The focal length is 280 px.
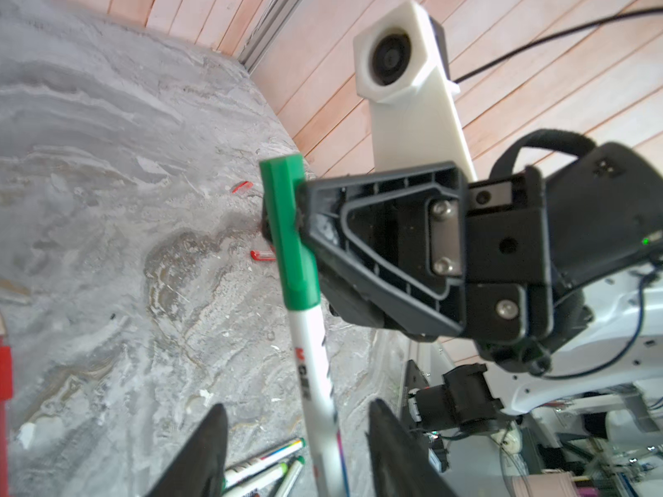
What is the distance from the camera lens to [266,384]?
28.9 centimetres

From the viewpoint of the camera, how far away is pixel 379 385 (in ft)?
1.517

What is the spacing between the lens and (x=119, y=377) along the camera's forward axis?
0.623 ft

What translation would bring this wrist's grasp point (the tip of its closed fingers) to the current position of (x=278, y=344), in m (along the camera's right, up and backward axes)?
(-0.054, -0.057, -0.236)

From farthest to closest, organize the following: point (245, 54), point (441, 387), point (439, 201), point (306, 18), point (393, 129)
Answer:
point (245, 54)
point (306, 18)
point (441, 387)
point (393, 129)
point (439, 201)

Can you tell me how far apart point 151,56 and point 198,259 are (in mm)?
314

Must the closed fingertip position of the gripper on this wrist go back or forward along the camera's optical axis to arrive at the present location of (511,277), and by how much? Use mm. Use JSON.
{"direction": "forward", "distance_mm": 24}

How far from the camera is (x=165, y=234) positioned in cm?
27.3

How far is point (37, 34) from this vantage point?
0.844ft

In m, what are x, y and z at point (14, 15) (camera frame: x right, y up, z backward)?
(-0.318, 0.220, -0.247)

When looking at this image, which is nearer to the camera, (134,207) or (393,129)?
(393,129)

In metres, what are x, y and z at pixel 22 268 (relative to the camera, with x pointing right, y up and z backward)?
(-0.218, -0.013, -0.171)

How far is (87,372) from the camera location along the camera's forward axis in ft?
0.577

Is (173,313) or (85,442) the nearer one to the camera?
(85,442)

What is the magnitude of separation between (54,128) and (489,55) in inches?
26.76

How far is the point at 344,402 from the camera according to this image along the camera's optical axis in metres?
0.376

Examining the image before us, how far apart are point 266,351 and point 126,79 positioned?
361mm

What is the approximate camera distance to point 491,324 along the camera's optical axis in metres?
0.115

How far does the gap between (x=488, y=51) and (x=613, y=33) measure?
6.82 inches

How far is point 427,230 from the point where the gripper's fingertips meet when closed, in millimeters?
79

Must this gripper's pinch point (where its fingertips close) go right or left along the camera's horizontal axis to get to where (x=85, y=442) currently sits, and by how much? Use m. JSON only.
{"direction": "left", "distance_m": 0.148}

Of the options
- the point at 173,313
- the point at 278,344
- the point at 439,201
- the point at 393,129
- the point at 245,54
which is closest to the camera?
the point at 439,201

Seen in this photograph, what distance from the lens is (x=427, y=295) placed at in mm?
106

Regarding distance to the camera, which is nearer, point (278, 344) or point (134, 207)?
point (134, 207)

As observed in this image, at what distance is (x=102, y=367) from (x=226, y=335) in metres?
0.111

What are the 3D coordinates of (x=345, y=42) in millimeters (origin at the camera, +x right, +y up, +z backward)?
(26, 407, -603)

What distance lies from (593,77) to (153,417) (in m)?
0.788
